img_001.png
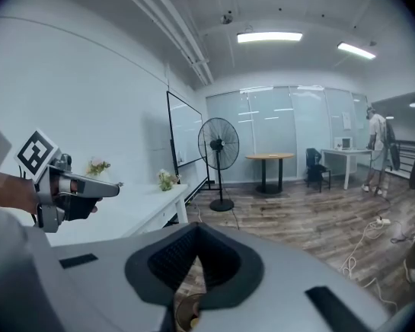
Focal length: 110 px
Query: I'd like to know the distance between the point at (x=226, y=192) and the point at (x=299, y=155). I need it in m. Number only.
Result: 2.07
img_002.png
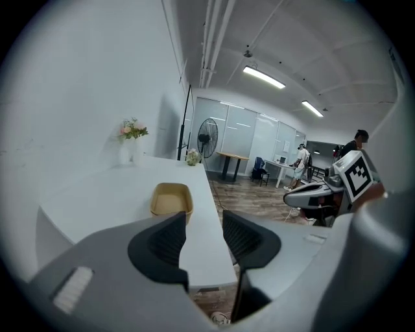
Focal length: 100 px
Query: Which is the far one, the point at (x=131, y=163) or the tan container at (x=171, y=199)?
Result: point at (x=131, y=163)
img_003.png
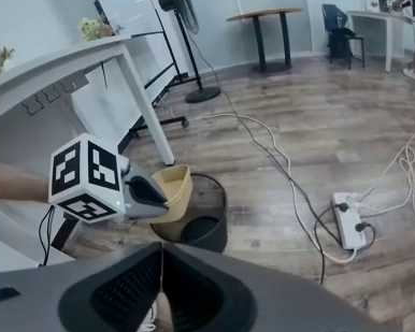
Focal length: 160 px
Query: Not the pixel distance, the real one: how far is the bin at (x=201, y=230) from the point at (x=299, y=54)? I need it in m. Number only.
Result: 3.15
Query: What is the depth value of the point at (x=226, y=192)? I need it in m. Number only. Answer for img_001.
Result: 2.45
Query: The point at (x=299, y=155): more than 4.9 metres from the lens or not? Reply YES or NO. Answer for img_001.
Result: NO
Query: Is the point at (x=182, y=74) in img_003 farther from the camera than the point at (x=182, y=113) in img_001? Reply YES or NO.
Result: YES
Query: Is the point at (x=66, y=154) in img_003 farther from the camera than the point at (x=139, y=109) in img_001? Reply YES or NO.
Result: NO
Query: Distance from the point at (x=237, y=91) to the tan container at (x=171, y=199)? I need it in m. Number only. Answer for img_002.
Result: 3.83
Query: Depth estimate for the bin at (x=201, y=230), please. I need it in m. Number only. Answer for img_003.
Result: 0.64
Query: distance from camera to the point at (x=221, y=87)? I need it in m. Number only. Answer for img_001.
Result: 2.69
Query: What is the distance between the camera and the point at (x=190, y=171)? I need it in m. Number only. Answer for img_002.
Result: 0.70
